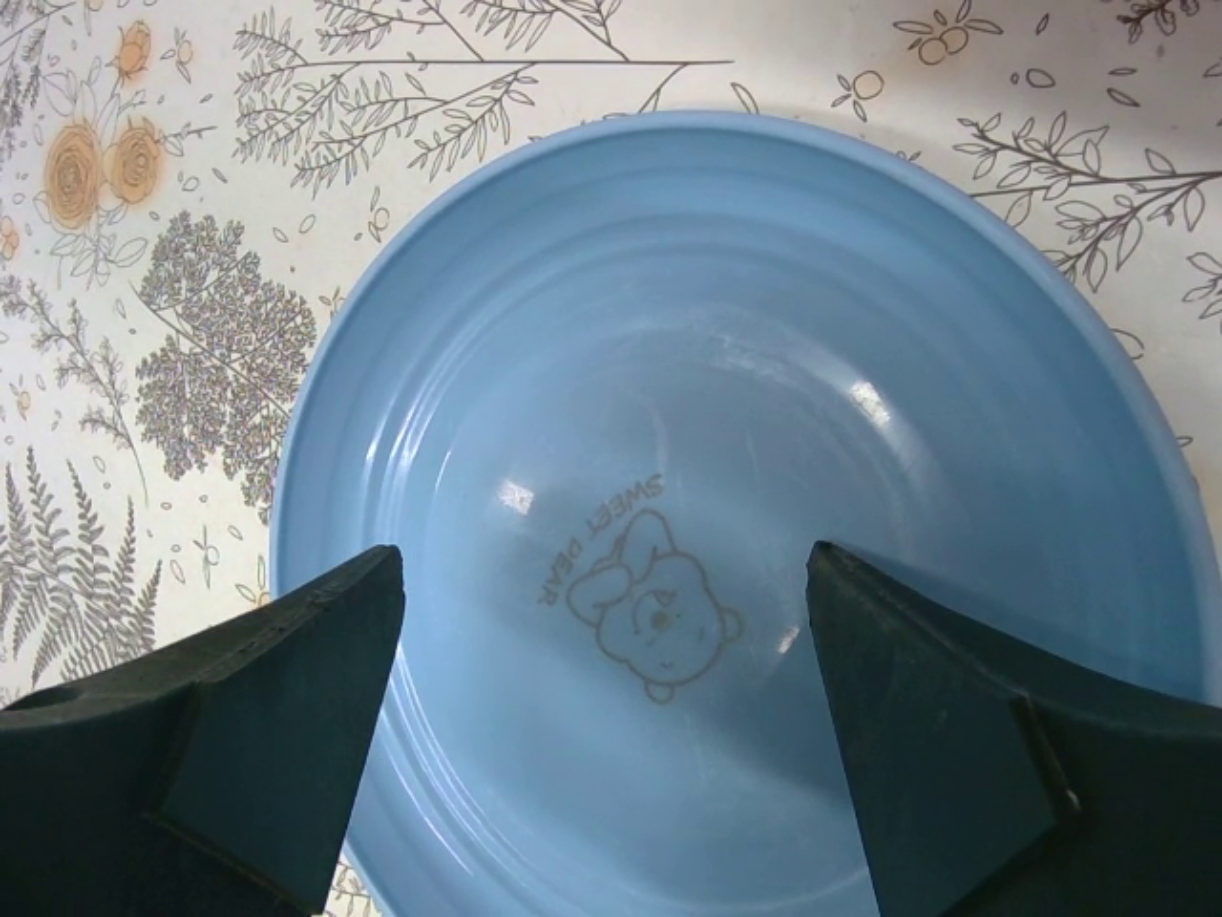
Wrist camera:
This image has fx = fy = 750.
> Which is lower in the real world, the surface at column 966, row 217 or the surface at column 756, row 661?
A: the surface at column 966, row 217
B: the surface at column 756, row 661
B
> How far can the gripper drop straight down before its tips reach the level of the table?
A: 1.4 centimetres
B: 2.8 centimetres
B
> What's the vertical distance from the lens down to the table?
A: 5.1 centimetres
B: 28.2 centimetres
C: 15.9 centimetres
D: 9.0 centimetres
C
